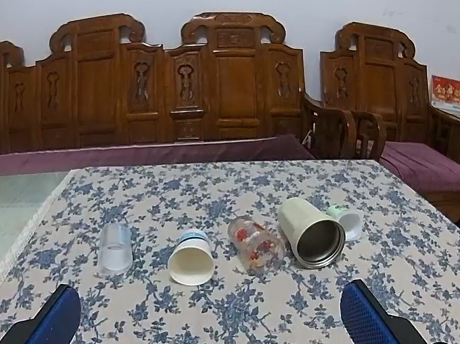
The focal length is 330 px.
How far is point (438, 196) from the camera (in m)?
1.085
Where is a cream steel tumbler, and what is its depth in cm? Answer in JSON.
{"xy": [311, 232], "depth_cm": 53.7}
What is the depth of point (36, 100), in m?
1.511
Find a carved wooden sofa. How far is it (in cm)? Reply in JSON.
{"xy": [159, 99], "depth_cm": 154.0}
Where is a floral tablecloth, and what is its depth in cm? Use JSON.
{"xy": [212, 342], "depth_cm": 38.5}
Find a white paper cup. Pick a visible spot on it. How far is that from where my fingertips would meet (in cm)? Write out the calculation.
Where the fingertips would meet: pixel (211, 278), depth ≈ 13.1 cm
White paper cup: pixel (191, 261), depth ≈ 48.1 cm
Forward = object depth - fingertip depth = 48.1 - 13.1 = 35.0 cm
Right of the fingertips ≈ -3.0 cm
Down from the fingertips ≈ 6.7 cm
Distance = √(forward² + right² + down²) = √(35.0² + (-3.0)² + 6.7²) = 35.8 cm
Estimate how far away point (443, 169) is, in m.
1.143
